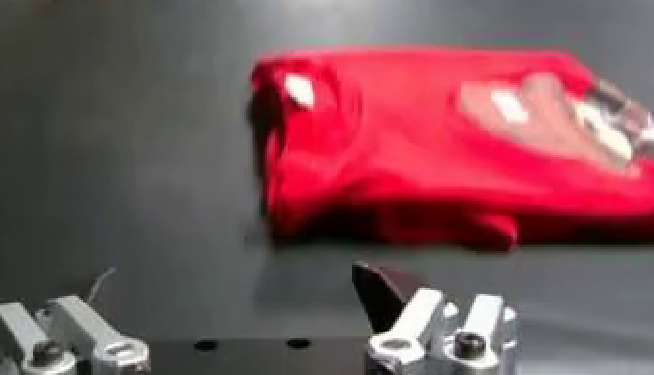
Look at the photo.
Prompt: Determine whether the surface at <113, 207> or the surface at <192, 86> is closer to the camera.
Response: the surface at <113, 207>

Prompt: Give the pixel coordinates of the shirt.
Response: <484, 138>

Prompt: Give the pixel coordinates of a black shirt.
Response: not visible

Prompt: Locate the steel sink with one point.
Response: no steel sink in view

